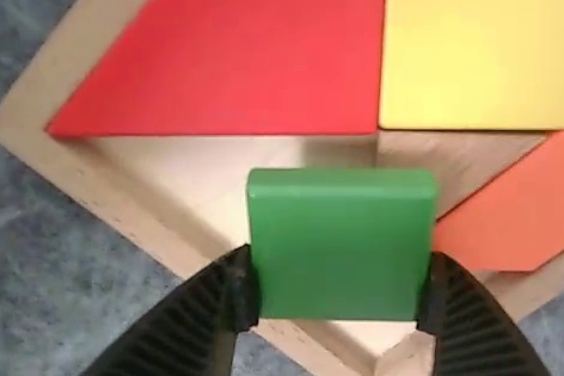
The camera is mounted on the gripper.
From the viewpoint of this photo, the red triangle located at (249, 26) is 9.9 centimetres away.
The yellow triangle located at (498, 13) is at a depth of 9.8 centimetres.
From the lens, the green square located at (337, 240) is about 10.4 centimetres away.
